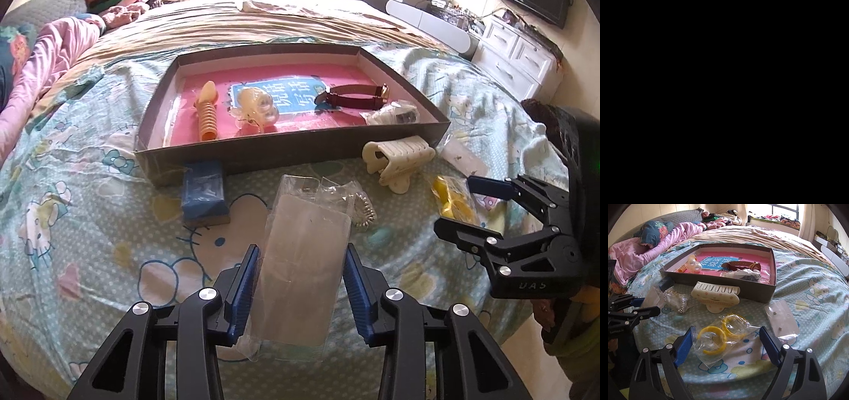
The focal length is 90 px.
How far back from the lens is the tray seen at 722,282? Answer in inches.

Roughly 5.9 inches from the viewpoint.

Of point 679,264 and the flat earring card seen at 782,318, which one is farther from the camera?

Point 679,264 is further.

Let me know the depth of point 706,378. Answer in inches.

I'd say 3.0 inches.

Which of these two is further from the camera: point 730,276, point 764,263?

Point 764,263 is more distant.

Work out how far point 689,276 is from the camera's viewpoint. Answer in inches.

Roughly 6.7 inches from the viewpoint.

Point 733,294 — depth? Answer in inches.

Roughly 5.1 inches from the viewpoint.

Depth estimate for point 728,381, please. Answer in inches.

2.8 inches from the camera.

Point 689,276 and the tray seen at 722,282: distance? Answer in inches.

Close to 2.9 inches.

